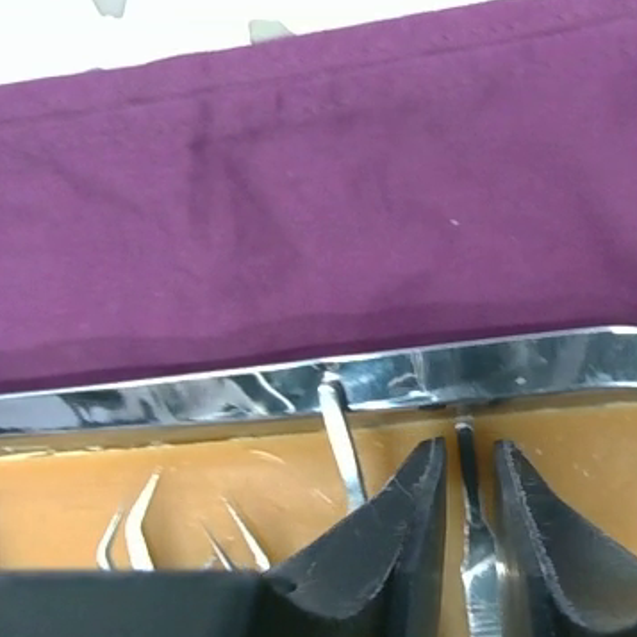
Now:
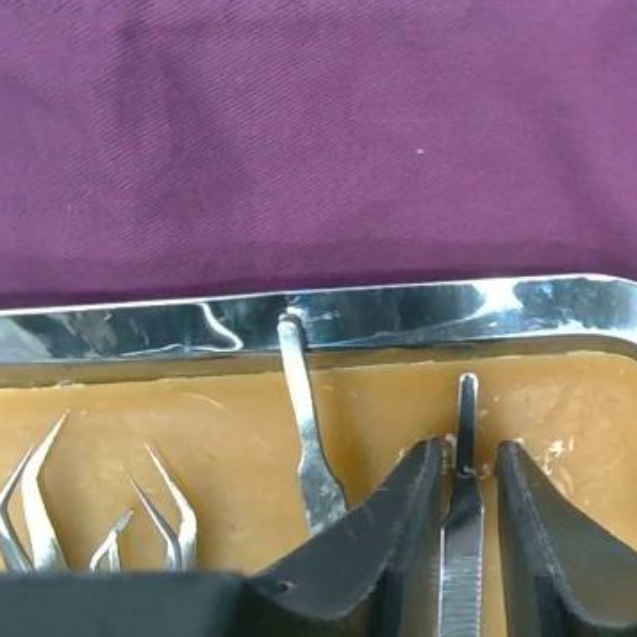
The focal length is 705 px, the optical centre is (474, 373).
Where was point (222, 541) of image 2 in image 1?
hidden
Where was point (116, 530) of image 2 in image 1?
hidden
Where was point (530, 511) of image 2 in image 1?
on the gripper
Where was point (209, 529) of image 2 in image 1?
hidden
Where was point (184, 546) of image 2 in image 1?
hidden
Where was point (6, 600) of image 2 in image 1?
on the gripper
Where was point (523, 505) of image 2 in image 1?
on the gripper
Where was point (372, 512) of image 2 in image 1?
on the gripper
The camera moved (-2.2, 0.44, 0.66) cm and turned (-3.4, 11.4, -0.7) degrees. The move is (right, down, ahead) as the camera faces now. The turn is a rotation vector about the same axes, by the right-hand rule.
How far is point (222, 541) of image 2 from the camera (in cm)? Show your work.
Same point in image 1: hidden, so can't triangulate
Estimated depth ≈ 14.9 cm
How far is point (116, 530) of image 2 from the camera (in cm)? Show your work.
Same point in image 1: hidden, so can't triangulate
Estimated depth ≈ 14.2 cm
